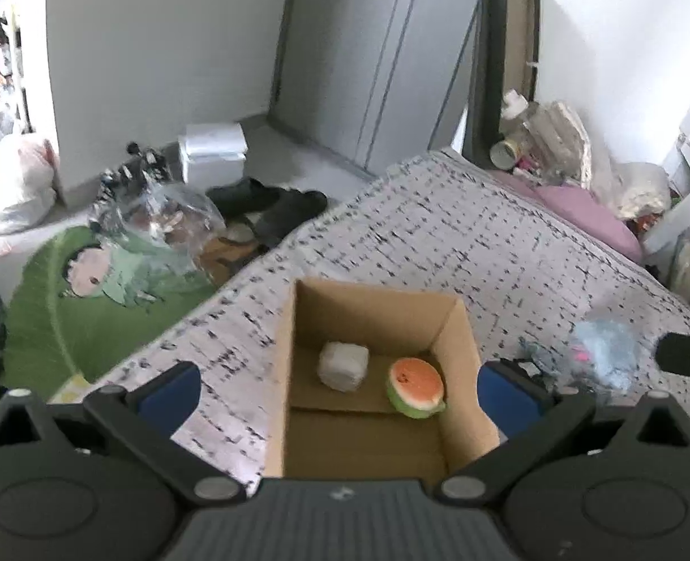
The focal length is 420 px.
(1) What's the camera's distance to point (x=518, y=172) (mm)? Just the number.
Solution: 849
(2) Straight-line distance, point (x=541, y=257) to point (x=518, y=172) (mm)? Just the number.
Solution: 330
(3) How far back from the lens is point (x=481, y=216) (mm)? Just the number.
Solution: 638
